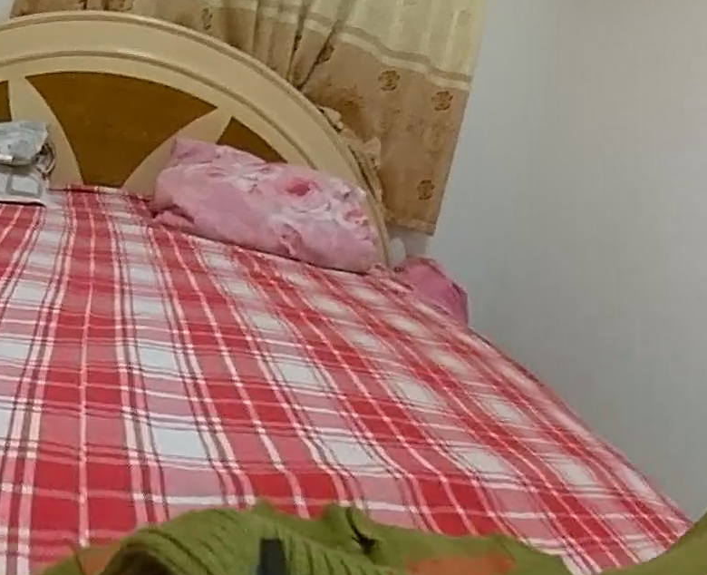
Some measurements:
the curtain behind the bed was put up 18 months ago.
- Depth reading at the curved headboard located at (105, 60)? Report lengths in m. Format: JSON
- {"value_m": 1.38}
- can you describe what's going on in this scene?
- it's a bedroom corner with a bed covered in a checked red and white sheet, and a floral pink pillow resting by the arched wooden headboard. a patterned brown and cream curtain hangs behind it next to a plain pale wall. some green knitted-looking fabric is in the foreground.
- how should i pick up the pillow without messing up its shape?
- gently, with a wide, soft grip
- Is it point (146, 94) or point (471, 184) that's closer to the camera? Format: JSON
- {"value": "point (146, 94)"}
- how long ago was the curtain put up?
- the curtain was put up 18 months ago.
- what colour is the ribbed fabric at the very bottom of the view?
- olive green with some orange
